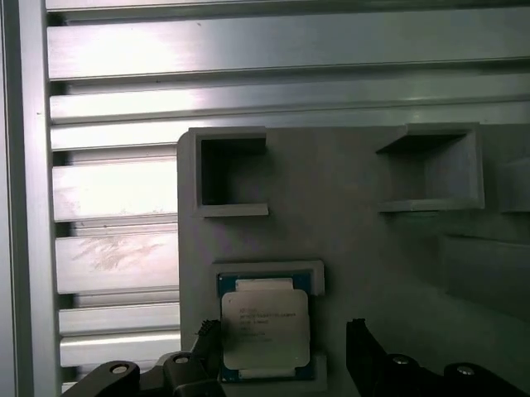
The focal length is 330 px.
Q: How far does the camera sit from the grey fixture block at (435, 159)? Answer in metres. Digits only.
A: 0.166
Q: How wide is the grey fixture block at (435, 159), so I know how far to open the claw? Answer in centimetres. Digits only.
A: 4.7
